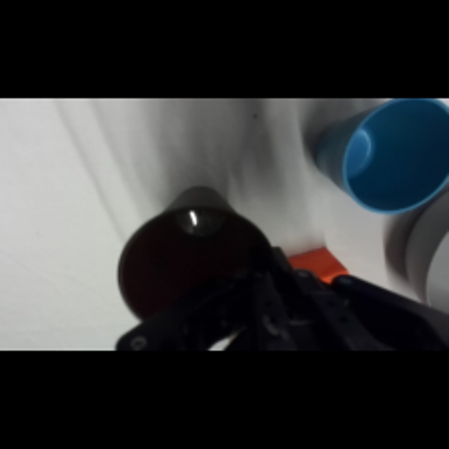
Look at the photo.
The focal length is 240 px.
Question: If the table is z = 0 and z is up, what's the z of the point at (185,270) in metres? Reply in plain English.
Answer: The point at (185,270) is 0.054 m above the table.

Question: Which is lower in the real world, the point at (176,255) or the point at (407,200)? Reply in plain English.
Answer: Of the point at (176,255) and the point at (407,200), the point at (176,255) is lower.

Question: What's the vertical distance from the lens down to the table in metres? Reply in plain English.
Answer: The camera is 0.248 m above the table.

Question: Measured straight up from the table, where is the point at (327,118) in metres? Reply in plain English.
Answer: Relative to the table, the height of the point at (327,118) is 0.000 m.

